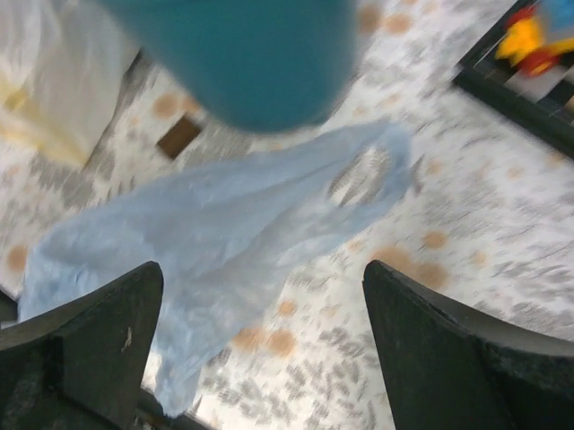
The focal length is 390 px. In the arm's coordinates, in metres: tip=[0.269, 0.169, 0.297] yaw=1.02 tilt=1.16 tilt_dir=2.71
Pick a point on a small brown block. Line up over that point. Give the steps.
Small brown block: at (186, 130)
Going straight down, the gripper lands at: (335, 304)
Gap right in the picture ≈ -0.180 m
Gap up in the picture ≈ 0.223 m
Picture right, in the arm's axes = (cos(yaw), sin(yaw)) = (cos(1.02), sin(1.02)) = (0.523, 0.852)
Picture up, in the arm's axes = (-sin(yaw), cos(yaw)) = (-0.852, 0.523)
Move = gap right × picture right + gap up × picture up = -0.180 × (0.523, 0.852) + 0.223 × (-0.852, 0.523) = (-0.284, -0.037) m
New position = tip + move = (0.269, 0.169) + (-0.284, -0.037) = (-0.015, 0.132) m
Length of the move = √((-0.284)² + (-0.037)²) = 0.286 m
Lined up already (within 0.02 m)? 0.286 ≥ 0.02, so no
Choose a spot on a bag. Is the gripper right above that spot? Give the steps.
Bag: at (307, 197)
Going straight down, the gripper lands at: (335, 304)
Gap right in the picture ≈ -0.025 m
Gap up in the picture ≈ 0.119 m
Picture right, in the arm's axes = (cos(yaw), sin(yaw)) = (cos(1.02), sin(1.02)) = (0.523, 0.852)
Picture up, in the arm's axes = (-sin(yaw), cos(yaw)) = (-0.852, 0.523)
Move = gap right × picture right + gap up × picture up = -0.025 × (0.523, 0.852) + 0.119 × (-0.852, 0.523) = (-0.114, 0.041) m
New position = tip + move = (0.269, 0.169) + (-0.114, 0.041) = (0.155, 0.210) m
Length of the move = √((-0.114)² + 0.041²) = 0.121 m
Lined up (within 0.02 m)? 0.121 ≥ 0.02, so no
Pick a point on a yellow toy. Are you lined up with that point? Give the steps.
Yellow toy: at (555, 27)
Going straight down, the gripper lands at: (335, 304)
Gap right in the picture ≈ 0.213 m
Gap up in the picture ≈ 0.232 m
Picture right, in the arm's axes = (cos(yaw), sin(yaw)) = (cos(1.02), sin(1.02)) = (0.523, 0.852)
Picture up, in the arm's axes = (-sin(yaw), cos(yaw)) = (-0.852, 0.523)
Move = gap right × picture right + gap up × picture up = 0.213 × (0.523, 0.852) + 0.232 × (-0.852, 0.523) = (-0.086, 0.303) m
New position = tip + move = (0.269, 0.169) + (-0.086, 0.303) = (0.183, 0.472) m
Length of the move = √((-0.086)² + 0.303²) = 0.315 m
Lined up (within 0.02 m)? 0.315 ≥ 0.02, so no
